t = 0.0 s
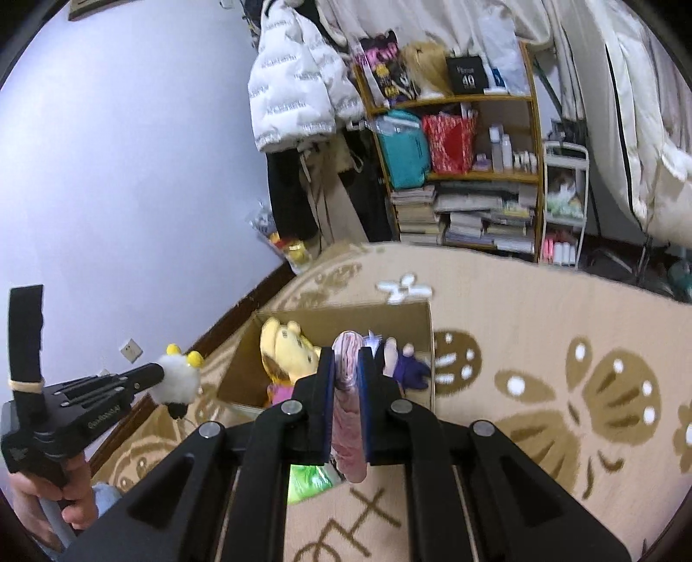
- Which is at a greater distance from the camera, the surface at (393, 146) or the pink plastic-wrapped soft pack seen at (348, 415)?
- The surface at (393, 146).
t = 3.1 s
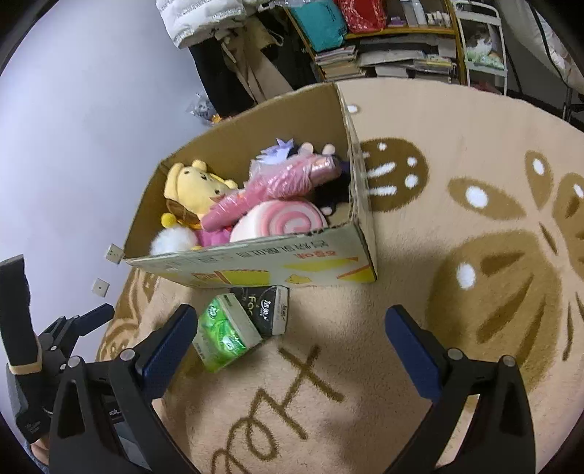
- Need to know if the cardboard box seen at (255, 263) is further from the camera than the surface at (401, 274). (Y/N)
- N.
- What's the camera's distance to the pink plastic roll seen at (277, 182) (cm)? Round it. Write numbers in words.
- Seventeen centimetres.
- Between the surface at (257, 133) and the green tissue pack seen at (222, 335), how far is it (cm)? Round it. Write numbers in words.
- Twenty centimetres.
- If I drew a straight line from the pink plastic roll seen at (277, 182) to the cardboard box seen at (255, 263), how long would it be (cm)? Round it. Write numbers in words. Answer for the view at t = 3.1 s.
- Six centimetres.
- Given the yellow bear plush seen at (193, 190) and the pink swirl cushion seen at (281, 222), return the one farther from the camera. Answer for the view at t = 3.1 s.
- The yellow bear plush.
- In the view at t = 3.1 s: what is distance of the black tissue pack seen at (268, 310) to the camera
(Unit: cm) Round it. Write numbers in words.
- Twenty centimetres.
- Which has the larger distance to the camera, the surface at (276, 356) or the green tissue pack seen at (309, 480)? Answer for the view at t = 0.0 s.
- The surface at (276, 356).
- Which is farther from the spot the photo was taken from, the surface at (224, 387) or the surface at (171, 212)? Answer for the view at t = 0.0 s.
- The surface at (171, 212).
